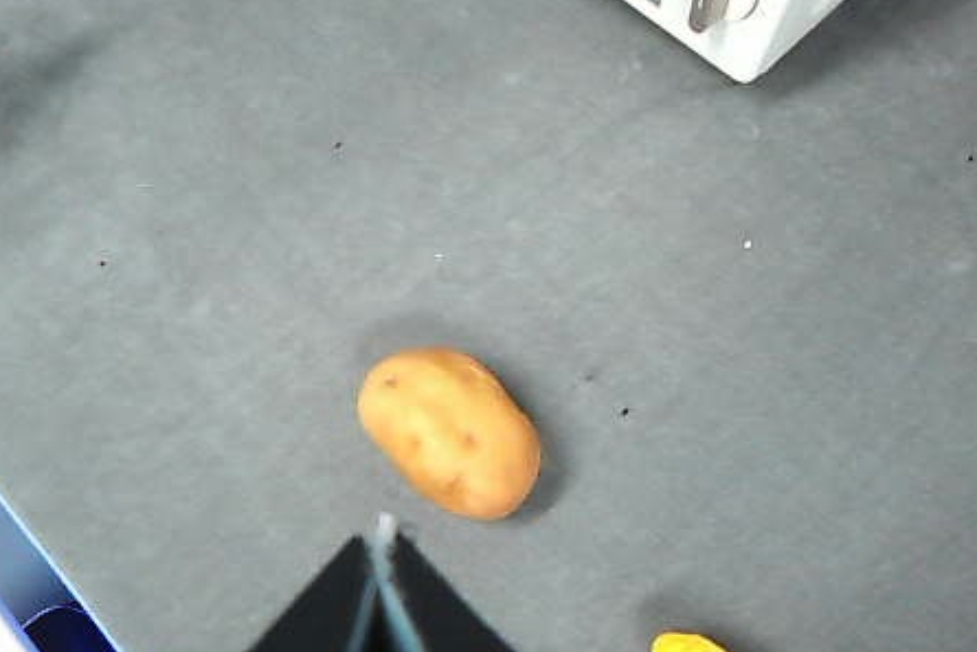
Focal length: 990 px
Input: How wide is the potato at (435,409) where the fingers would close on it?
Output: 0.059m.
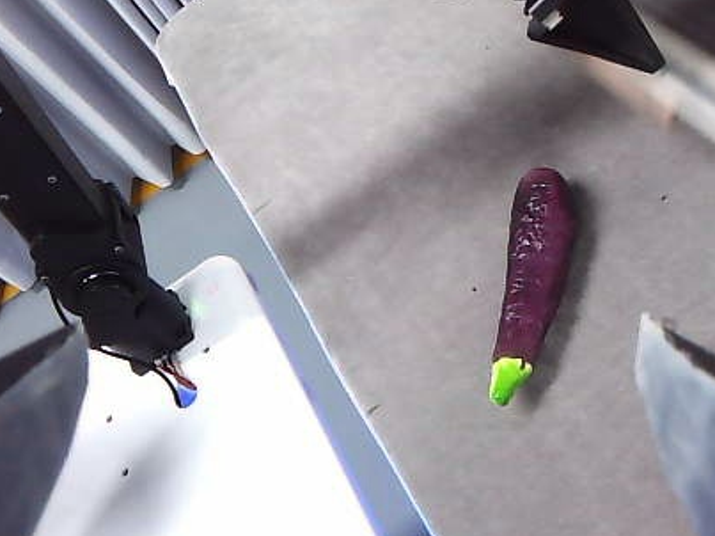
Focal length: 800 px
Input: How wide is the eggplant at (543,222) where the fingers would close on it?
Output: 0.038m.
